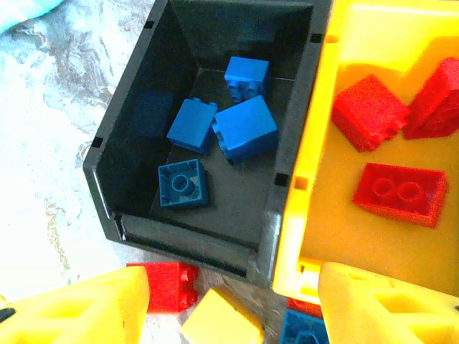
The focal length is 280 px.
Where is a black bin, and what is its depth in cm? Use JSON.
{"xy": [129, 143], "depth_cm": 19.0}
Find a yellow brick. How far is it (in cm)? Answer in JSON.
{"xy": [219, 323], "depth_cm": 16.9}
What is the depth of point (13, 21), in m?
0.323
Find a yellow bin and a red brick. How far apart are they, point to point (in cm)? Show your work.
Yellow bin: at (333, 216), depth ≈ 20.2 cm
Red brick: at (163, 285), depth ≈ 18.2 cm
Gap in the image plane ≈ 12.6 cm
Depth gap = 20.2 − 18.2 = 2.0 cm
Straight-line distance = √(gap in the image plane² + depth gap²) = √(12.6² + 2.0²) = 12.8 cm
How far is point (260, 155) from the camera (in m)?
0.228
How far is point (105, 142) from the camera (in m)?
0.168
